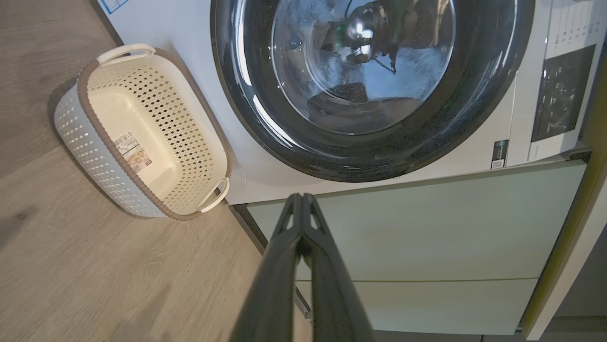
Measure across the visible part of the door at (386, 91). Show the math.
Real size ≈ 48.1 cm
Endpoints: (224, 91), (506, 91)
Size in the image = 506 - 224 = 282 px
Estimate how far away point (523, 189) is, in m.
0.464
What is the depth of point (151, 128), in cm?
53.7
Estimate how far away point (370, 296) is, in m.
0.861
